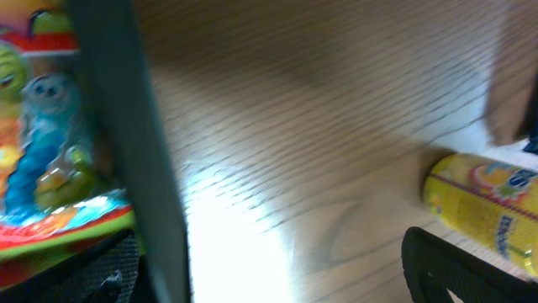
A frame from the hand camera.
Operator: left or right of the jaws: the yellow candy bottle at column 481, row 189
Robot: For the yellow candy bottle, it's right.
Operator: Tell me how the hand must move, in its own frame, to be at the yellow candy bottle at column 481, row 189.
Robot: The gripper should go 135mm right, 22mm down and 73mm forward.
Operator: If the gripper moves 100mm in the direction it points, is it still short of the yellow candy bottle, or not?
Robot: no
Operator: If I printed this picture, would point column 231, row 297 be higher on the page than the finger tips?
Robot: No.
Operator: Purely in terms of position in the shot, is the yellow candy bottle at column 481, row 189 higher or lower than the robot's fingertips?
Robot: The yellow candy bottle at column 481, row 189 is higher in the shot.
